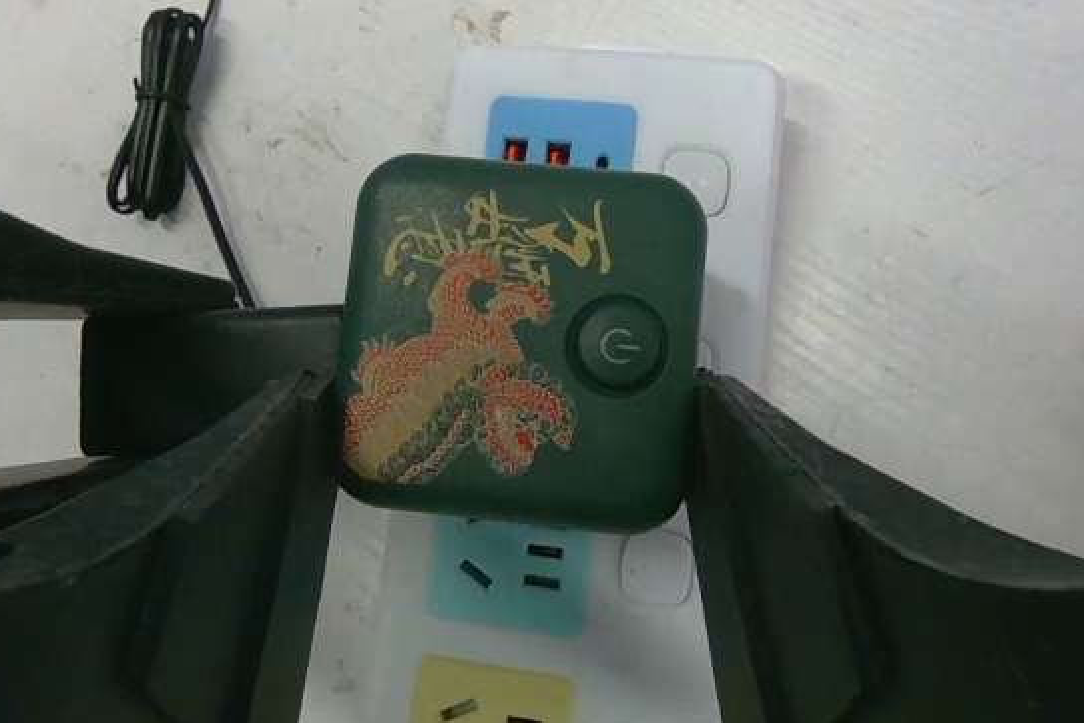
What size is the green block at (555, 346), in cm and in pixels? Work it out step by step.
Actual size ≈ 5.4 cm
Opposite edges: (343, 328), (697, 358)
Size in the image = √((697 - 343)² + (358 - 328)²) = 355 px
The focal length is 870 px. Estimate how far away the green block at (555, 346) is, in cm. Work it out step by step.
Distance from the camera = focal length × actual size / size in the image = 870 × 5.4 / 355 = 13.2 cm
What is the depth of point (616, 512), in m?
0.129
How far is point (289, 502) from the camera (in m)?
0.116
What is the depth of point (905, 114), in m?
0.213
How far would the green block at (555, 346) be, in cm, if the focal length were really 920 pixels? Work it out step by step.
Distance from the camera = focal length × actual size / size in the image = 920 × 5.4 / 355 = 14.0 cm
